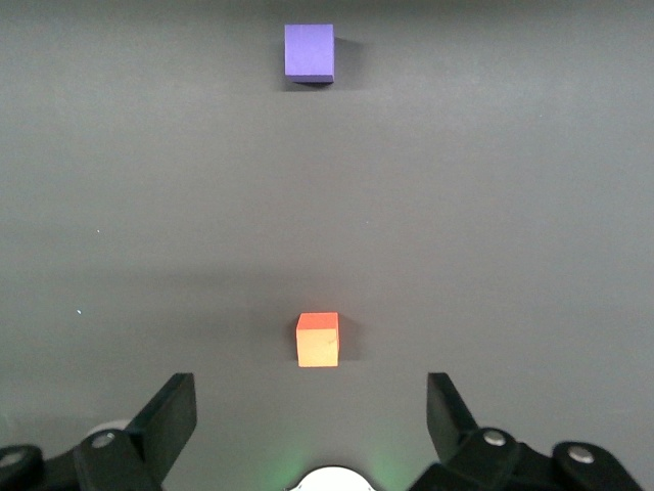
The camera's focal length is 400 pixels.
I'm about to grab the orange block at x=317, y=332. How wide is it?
2.4 in.
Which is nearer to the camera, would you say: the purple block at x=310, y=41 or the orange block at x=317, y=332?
The purple block.
